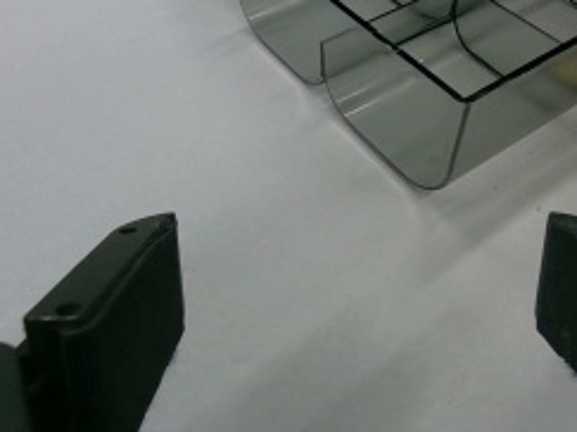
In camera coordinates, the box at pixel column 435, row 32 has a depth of 20.1 cm.
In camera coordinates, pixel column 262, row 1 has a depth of 19.0 cm.
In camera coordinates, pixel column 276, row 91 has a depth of 19.6 cm.
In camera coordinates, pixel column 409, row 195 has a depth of 16.2 cm.
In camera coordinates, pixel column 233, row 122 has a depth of 18.8 cm.
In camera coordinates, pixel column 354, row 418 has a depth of 12.4 cm.
